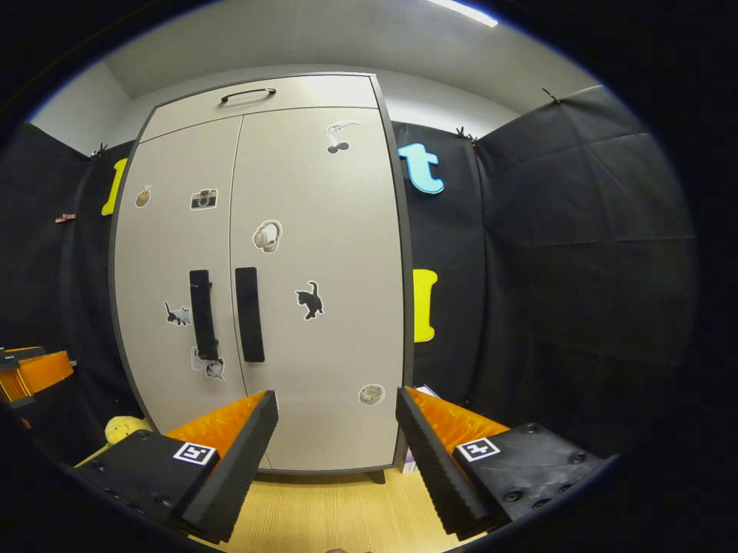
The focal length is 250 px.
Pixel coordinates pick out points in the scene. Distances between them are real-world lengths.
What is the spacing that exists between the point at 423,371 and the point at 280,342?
0.903 metres

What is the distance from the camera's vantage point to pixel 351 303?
1.122 feet

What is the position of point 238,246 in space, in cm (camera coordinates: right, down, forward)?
(-18.1, -5.0, 30.8)

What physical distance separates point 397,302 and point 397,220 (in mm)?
135

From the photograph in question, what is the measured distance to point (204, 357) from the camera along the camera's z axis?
10.62 inches

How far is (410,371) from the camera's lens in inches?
14.07

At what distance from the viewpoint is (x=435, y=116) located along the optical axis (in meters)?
1.110

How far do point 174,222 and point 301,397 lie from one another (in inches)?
14.48

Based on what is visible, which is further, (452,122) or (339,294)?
(452,122)

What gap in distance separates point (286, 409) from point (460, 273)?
3.115 ft

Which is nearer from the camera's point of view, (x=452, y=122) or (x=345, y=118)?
(x=345, y=118)

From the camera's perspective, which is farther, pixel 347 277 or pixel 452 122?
pixel 452 122

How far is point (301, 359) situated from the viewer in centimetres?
32.6

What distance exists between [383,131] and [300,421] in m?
0.567

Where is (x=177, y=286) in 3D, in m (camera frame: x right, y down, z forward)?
(-0.279, 0.016, 0.283)

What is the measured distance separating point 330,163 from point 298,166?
48 mm

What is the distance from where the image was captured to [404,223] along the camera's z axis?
35.4 cm

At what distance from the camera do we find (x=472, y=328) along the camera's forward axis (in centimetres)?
107.8

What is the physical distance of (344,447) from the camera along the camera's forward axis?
13.35 inches

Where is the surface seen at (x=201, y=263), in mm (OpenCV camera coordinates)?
(-239, -23, 294)

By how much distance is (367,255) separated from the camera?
347mm
